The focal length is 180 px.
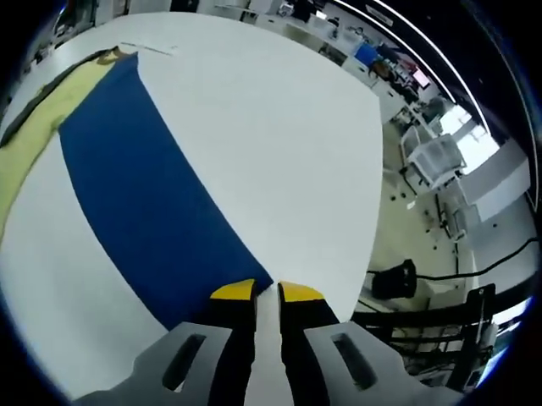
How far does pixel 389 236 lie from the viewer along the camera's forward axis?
1353 mm

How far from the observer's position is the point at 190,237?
0.397ft

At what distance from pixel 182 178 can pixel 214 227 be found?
0.164ft

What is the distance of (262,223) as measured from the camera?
15.2cm

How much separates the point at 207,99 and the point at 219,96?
0.059 feet

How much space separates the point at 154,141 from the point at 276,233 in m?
0.144

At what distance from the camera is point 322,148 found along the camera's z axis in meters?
0.228

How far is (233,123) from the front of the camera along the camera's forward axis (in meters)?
0.190

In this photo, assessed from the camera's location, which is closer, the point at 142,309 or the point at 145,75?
the point at 142,309

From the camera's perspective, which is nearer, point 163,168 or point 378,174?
point 163,168

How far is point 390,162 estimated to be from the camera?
190.8 cm

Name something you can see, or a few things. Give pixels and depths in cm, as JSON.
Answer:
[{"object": "blue sleeve", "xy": [145, 194], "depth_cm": 11.9}]

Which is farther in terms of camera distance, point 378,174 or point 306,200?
point 378,174

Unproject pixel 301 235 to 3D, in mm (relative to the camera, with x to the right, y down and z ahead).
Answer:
(30, 30, 161)

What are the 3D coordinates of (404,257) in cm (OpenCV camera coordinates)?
(134.2, 54.0, 132.9)

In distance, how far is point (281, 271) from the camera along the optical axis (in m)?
0.140

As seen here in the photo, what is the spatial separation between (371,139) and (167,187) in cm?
36.7

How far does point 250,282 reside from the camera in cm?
10.4
